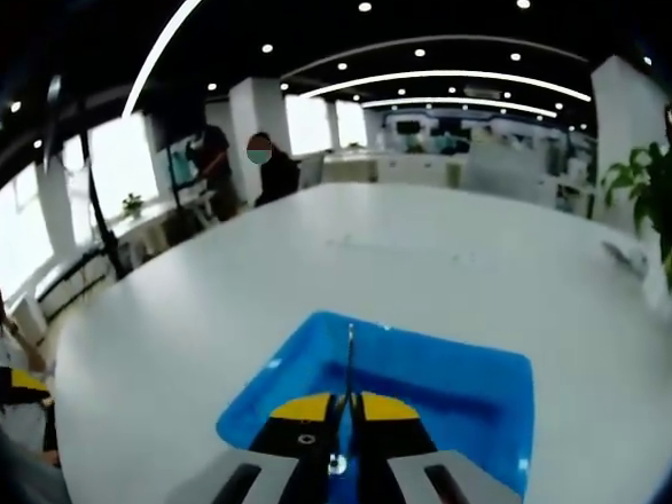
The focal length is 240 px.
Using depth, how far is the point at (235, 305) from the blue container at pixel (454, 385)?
27.6 cm
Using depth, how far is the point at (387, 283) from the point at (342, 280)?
6.1 cm
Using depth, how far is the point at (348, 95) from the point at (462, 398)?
614.0 cm
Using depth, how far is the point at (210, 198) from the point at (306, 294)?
224.2 cm
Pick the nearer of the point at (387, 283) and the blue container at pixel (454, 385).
the blue container at pixel (454, 385)
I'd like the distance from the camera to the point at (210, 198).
211.5 cm
